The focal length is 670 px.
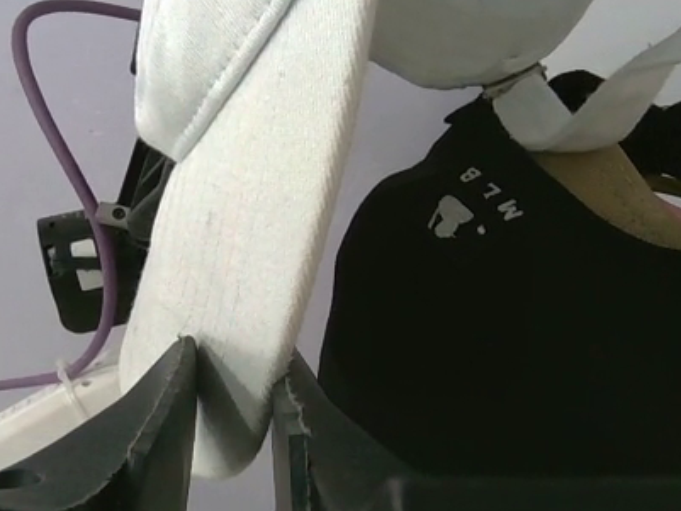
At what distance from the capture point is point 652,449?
0.17 metres

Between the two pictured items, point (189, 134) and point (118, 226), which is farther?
point (118, 226)

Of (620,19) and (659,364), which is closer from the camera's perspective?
(659,364)

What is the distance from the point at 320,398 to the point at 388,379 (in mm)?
117

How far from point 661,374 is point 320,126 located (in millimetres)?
117

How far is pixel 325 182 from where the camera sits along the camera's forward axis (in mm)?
119

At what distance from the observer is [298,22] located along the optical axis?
124 millimetres

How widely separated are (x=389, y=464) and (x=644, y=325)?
124 millimetres

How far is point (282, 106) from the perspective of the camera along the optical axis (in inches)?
5.01

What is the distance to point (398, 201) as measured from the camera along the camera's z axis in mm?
236

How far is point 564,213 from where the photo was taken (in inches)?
7.74

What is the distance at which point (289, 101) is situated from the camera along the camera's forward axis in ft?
0.41

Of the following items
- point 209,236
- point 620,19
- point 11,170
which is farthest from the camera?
point 11,170

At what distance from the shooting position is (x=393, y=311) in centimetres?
22.8

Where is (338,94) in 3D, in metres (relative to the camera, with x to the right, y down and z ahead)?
(-0.001, -0.028, 0.118)

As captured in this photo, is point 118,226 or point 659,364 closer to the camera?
point 659,364

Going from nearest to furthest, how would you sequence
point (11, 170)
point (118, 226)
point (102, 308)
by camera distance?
1. point (118, 226)
2. point (102, 308)
3. point (11, 170)

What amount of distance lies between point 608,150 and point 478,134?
4.0 centimetres

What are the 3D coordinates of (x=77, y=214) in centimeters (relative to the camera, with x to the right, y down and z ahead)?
(-15.9, -2.5, 38.8)

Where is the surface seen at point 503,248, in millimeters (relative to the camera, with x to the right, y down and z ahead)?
(47, -2, 201)

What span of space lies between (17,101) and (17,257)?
0.496ft

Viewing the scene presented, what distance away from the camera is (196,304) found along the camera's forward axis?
0.14 metres

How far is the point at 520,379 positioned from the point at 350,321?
7.2cm
